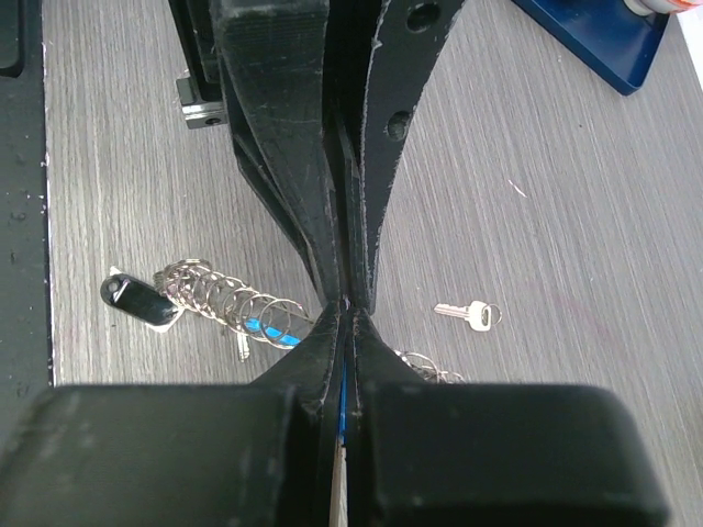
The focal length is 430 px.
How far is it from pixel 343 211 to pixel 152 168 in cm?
21.3

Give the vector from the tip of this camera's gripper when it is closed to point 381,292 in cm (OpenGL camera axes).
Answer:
(2.5, -0.5, -18.1)

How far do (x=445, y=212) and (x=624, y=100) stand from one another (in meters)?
0.285

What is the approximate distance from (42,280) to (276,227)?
0.491 ft

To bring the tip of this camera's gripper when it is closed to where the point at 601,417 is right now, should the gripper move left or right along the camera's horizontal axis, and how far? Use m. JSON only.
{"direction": "right", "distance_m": 0.022}

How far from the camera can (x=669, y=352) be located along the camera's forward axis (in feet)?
1.348

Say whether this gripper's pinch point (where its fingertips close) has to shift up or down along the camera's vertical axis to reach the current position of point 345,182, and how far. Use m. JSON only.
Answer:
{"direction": "up", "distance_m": 0.043}

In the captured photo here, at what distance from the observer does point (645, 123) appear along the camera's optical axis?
1.565 feet

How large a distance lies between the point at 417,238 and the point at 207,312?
0.564 feet

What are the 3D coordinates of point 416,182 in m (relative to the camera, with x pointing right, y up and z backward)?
(0.054, 0.068, -0.363)

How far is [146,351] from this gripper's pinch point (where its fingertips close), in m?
0.181

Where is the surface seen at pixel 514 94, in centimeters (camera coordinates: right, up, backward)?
(16.0, 16.6, -42.3)

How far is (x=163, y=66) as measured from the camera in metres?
0.316

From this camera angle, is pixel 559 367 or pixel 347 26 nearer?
pixel 347 26

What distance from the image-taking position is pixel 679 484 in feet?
1.241

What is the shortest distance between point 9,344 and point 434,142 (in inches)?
13.34

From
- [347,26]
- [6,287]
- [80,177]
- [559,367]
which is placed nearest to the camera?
[347,26]

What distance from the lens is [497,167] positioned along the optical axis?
395mm

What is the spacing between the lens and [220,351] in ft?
0.933

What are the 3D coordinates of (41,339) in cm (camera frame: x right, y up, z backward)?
(-18.7, -4.6, -25.5)

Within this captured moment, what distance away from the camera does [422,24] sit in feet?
0.320

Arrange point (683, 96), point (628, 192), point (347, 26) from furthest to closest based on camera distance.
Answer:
point (683, 96) > point (628, 192) > point (347, 26)

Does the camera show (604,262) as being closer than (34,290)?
No

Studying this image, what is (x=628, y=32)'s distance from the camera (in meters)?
0.500

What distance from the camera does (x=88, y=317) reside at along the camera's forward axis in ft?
0.869

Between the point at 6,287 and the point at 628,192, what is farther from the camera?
the point at 628,192

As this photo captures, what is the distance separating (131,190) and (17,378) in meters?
0.132
